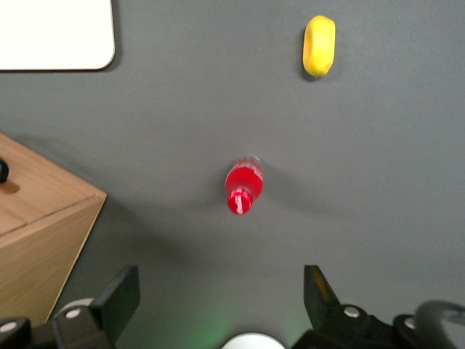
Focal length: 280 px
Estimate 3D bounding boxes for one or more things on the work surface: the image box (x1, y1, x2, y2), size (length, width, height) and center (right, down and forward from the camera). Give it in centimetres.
- red bottle: [225, 156, 263, 214]; [4.6, 4.2, 18.6]; [1.9, 0.4, 39.7] cm

